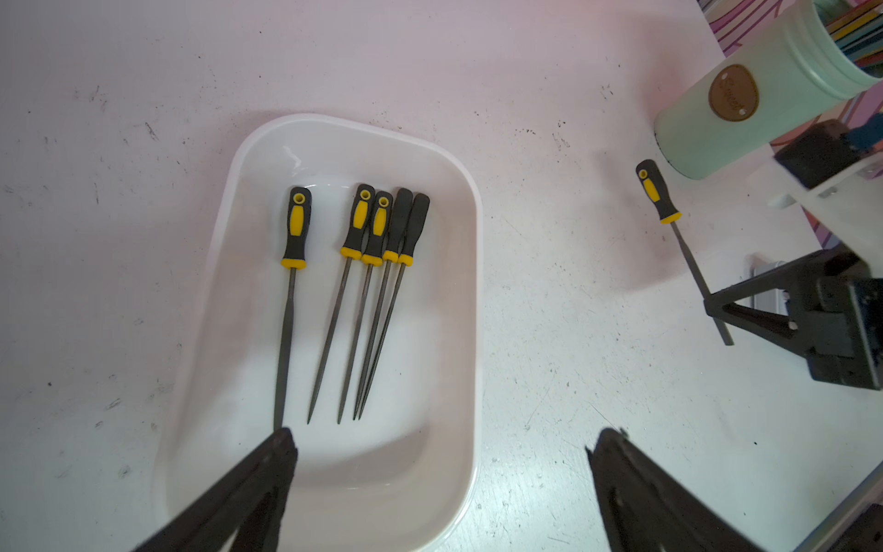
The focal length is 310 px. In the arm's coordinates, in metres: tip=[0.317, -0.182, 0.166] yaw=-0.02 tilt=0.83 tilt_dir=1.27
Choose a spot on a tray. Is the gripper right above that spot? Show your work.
Tray: pixel (384, 474)
Going straight down, the gripper lands at: (384, 407)
Gap right in the picture ≈ 0.003 m
Gap up in the picture ≈ -0.043 m
Picture right, in the arm's axes = (cos(yaw), sin(yaw)) = (cos(-0.02), sin(-0.02)) = (1.000, -0.020)
Picture up, in the arm's axes = (-sin(yaw), cos(yaw)) = (0.020, 1.000)
Move = gap right * picture right + gap up * picture up = 0.003 * (1.000, -0.020) + (-0.043) * (0.020, 1.000) = (0.002, -0.043) m
Goal = tip + move = (0.317, -0.182) + (0.002, -0.043) = (0.319, -0.225) m
Distance to move = sqrt(0.002^2 + (-0.043)^2) = 0.043 m
Lined up (within 0.02 m)? 0.043 >= 0.02, so no
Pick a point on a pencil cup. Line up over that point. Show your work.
Pencil cup: pixel (789, 75)
Going straight down, the gripper lands at: (384, 407)
Gap right in the picture ≈ 0.354 m
Gap up in the picture ≈ 0.277 m
Picture right, in the arm's axes = (cos(yaw), sin(yaw)) = (cos(-0.02), sin(-0.02)) = (1.000, -0.020)
Picture up, in the arm's axes = (-sin(yaw), cos(yaw)) = (0.020, 1.000)
Move = gap right * picture right + gap up * picture up = 0.354 * (1.000, -0.020) + 0.277 * (0.020, 1.000) = (0.360, 0.270) m
Goal = tip + move = (0.317, -0.182) + (0.360, 0.270) = (0.677, 0.088) m
Distance to move = sqrt(0.360^2 + 0.270^2) = 0.450 m
Already lined up (within 0.02 m)? 0.450 >= 0.02, so no
